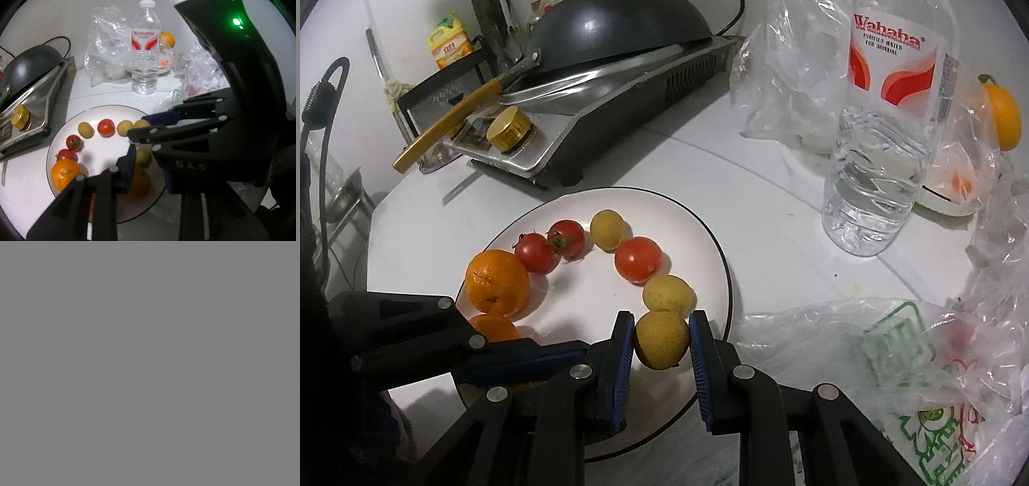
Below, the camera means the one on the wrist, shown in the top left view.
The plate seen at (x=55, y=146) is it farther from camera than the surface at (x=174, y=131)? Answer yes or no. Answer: Yes
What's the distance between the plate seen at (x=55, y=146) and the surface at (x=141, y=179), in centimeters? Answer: Roughly 13.6 centimetres
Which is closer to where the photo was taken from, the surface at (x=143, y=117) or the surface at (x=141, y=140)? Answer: The surface at (x=141, y=140)
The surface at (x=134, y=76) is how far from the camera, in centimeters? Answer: Roughly 24.3 centimetres
